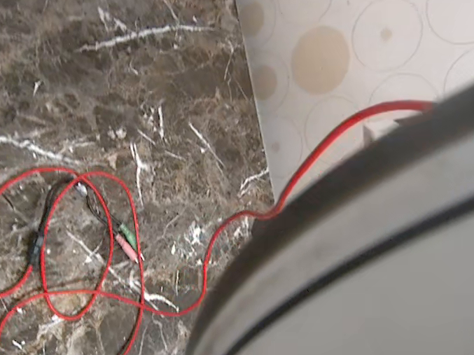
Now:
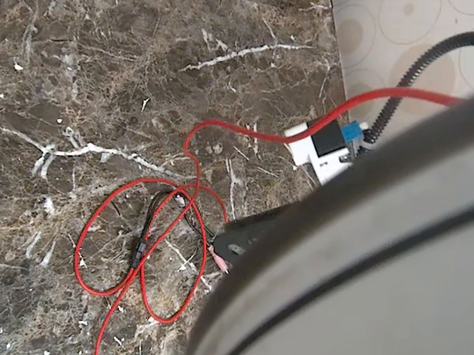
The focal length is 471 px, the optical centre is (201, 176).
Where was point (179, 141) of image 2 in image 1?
[78, 126]
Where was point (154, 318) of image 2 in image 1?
[58, 316]
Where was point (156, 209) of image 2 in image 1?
[55, 199]
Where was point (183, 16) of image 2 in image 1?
out of view
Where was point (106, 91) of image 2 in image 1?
out of view
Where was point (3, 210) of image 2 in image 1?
out of view
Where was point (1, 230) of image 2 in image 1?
out of view
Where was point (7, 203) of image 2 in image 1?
out of view
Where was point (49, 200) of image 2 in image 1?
out of view
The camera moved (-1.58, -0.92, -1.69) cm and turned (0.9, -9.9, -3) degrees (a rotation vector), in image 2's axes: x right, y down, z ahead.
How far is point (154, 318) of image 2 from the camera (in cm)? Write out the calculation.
In image 1: (58, 316)
Lens distortion: small, but non-square pixels can throw off triangulation
Depth ≈ 47.9 cm
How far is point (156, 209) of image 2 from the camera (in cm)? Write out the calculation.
In image 1: (55, 199)
Lens distortion: small
Corrected for the turn = (55, 199) rotated by (-0.9, 9.9, 3) degrees = (139, 200)
Shift in x = 139 − 156 = -17 px
Pixels from centre = 139 − 201 = -62 px
Depth = (focal length × move right − pixels from centre × move ahead) ÷ shift = (471 × (-1.58) − (-62) × (-1.69)) ÷ (-17) = (-744.18 − 104.78) ÷ (-17) = -848.96 ÷ (-17) = 49.9 cm
